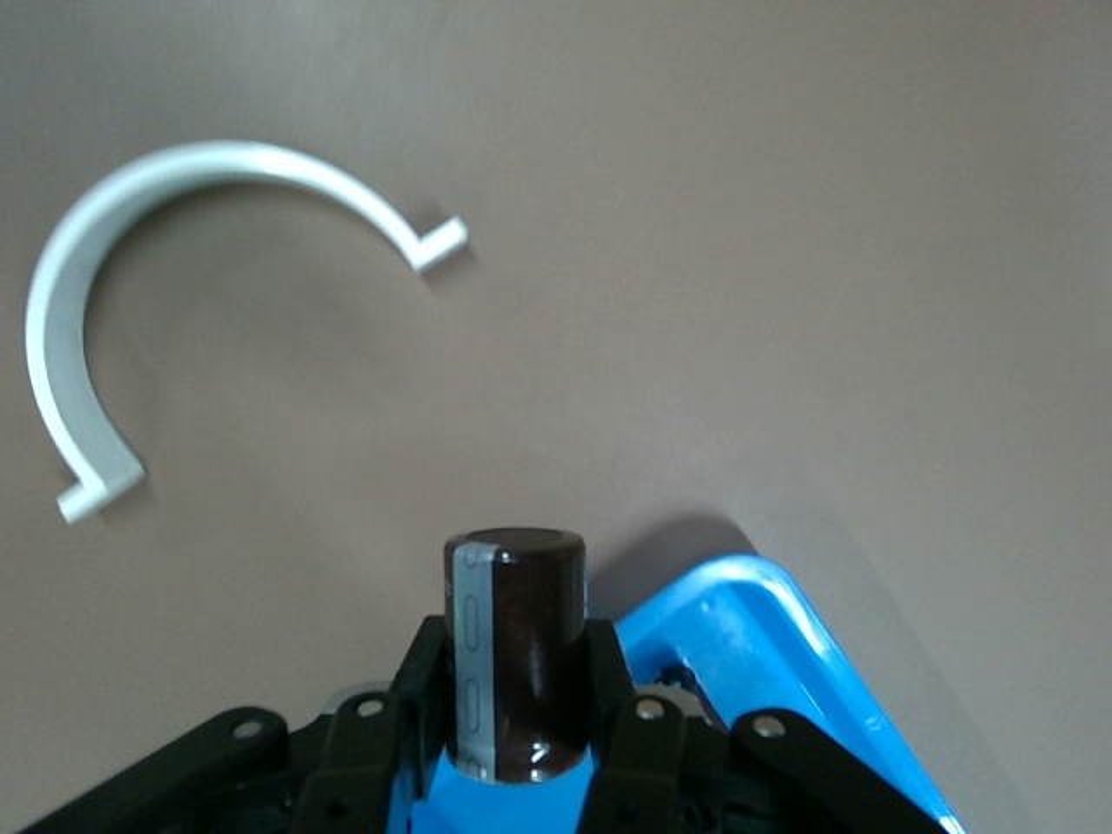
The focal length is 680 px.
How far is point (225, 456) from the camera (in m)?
0.297
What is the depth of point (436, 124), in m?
0.282
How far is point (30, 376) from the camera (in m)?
0.257
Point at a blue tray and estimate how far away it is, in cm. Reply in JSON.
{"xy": [735, 621], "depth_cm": 34.6}
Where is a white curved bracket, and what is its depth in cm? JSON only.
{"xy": [106, 468], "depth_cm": 27.5}
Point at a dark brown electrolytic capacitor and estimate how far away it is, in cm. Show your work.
Location: (515, 591)
Edge pixels: (448, 657), (584, 654)
Apparent size = √((584 - 448)² + (657 - 654)²) = 136 px
Physical size ≈ 2.7 cm
Distance from the camera = focal length × physical size / apparent size = 680 × 2.7 / 136 = 13.5 cm
